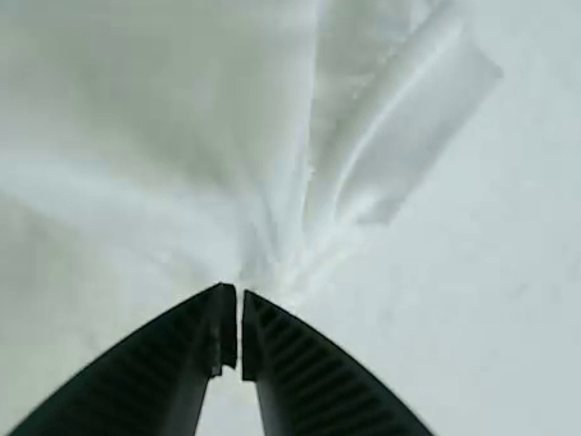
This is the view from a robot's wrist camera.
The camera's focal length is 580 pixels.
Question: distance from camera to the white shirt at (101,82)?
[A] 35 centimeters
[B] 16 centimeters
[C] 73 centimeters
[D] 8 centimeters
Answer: B

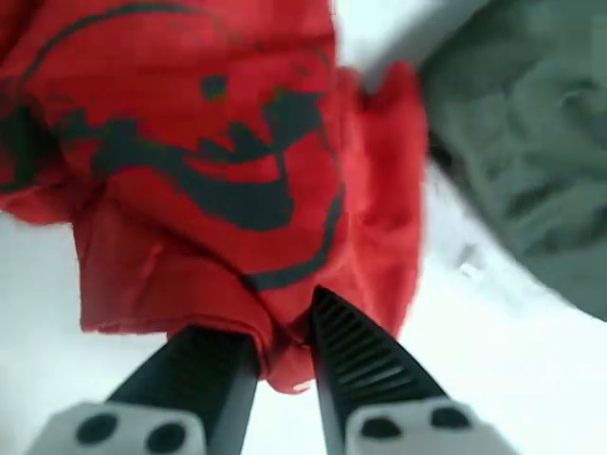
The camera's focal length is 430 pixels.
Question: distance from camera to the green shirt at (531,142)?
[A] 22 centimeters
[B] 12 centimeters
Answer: A

